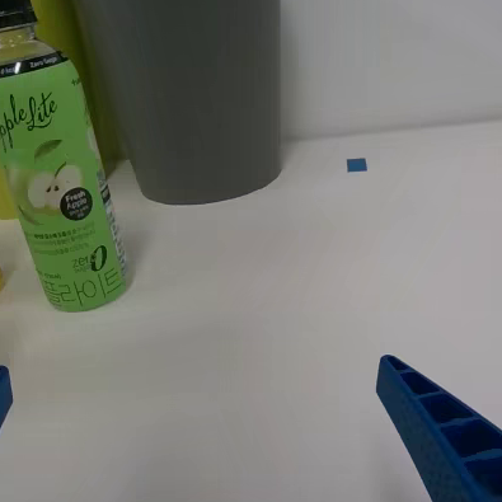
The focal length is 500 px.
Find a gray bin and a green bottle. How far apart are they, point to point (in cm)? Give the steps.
Gray bin: at (189, 54), depth ~ 41.6 cm
Green bottle: at (37, 116), depth ~ 28.8 cm
Difference across the image ~ 11.9 cm
Depth difference = 41.6 - 28.8 = 12.8 cm
Straight-line distance = sqrt(difference across the image**2 + depth difference**2) = sqrt(11.9**2 + 12.8**2) = 17.5 cm
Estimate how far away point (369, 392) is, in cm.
24.0
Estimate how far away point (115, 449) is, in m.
0.235
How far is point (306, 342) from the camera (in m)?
0.280
